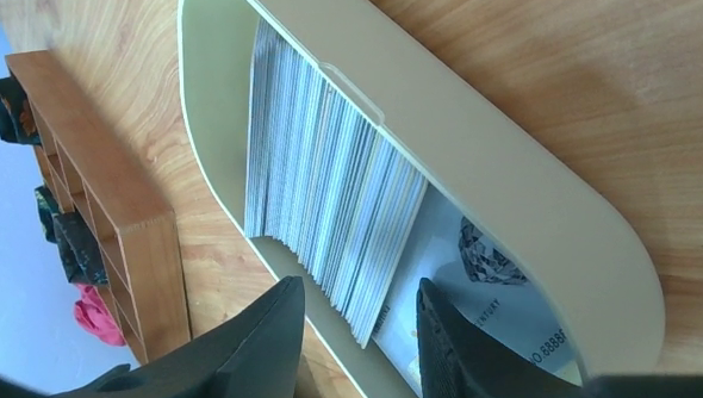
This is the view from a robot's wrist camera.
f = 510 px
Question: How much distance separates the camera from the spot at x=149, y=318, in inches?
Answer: Approximately 20.2 in.

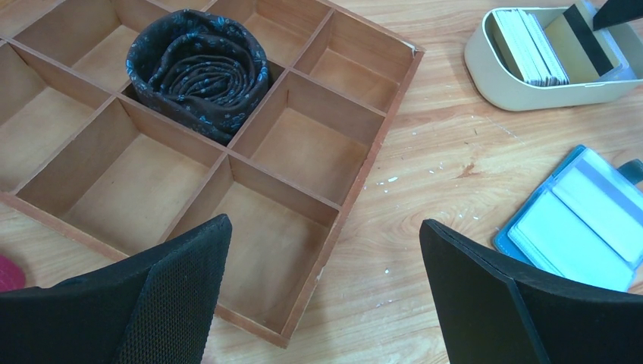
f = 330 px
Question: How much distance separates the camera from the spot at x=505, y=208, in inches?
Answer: Approximately 11.4 in.

